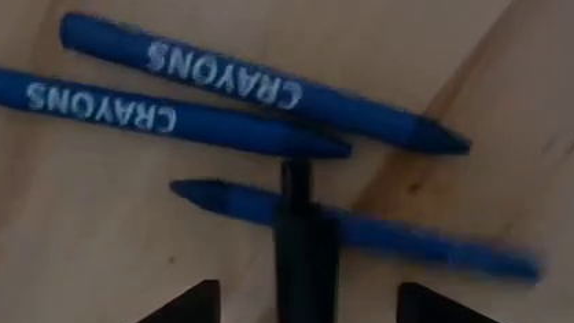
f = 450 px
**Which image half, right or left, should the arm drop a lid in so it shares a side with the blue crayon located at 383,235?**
right

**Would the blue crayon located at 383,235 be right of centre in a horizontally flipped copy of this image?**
no

